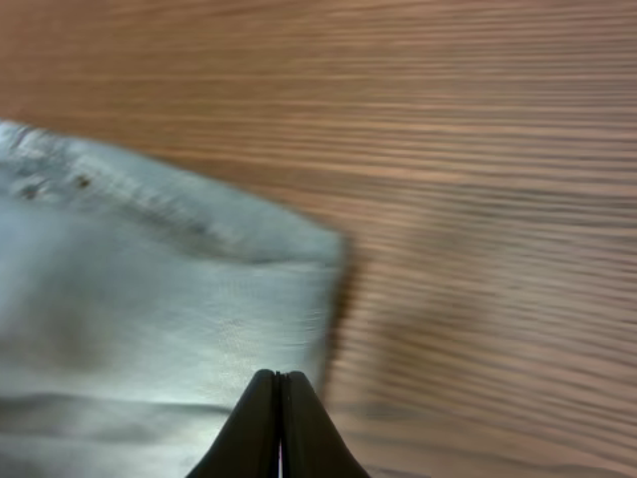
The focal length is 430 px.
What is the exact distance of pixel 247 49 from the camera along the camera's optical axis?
22.3cm

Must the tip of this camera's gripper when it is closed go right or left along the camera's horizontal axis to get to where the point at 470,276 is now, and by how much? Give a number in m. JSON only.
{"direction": "right", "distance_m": 0.070}

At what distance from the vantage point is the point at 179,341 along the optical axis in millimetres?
200

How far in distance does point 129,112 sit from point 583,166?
22.5 cm

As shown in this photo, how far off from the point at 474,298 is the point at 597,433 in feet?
0.20

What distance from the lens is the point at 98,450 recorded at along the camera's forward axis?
202mm

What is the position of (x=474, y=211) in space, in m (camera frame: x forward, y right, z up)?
(0.183, 0.063, 0.011)

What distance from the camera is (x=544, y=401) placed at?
0.17m

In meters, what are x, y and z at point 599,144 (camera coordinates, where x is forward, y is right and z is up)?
(0.174, 0.107, 0.036)

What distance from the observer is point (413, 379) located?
0.18 meters

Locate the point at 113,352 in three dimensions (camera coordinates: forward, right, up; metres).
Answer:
(0.206, -0.102, -0.057)

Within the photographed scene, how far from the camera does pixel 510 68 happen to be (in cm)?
18.7

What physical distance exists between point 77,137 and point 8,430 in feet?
0.55

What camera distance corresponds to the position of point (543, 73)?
183 mm

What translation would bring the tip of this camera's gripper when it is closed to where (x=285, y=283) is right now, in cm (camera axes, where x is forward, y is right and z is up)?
(9.9, -0.6, 1.5)

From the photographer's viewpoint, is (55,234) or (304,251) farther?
(55,234)

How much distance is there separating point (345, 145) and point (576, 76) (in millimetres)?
95

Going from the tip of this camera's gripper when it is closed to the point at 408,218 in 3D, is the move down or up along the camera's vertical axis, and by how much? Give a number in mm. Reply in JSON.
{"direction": "up", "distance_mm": 43}

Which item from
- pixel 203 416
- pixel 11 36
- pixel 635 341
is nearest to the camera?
pixel 635 341

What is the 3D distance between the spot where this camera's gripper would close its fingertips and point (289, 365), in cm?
9.6

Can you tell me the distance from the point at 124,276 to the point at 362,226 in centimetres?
12.2

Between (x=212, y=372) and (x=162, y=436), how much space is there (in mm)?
40

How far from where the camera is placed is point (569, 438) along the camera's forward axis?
16.3cm

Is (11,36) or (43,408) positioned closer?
(43,408)

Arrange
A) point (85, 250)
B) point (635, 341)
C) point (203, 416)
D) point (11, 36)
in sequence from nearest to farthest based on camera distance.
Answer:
point (635, 341), point (203, 416), point (85, 250), point (11, 36)

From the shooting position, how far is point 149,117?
23.4 centimetres

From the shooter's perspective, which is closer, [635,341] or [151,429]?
[635,341]
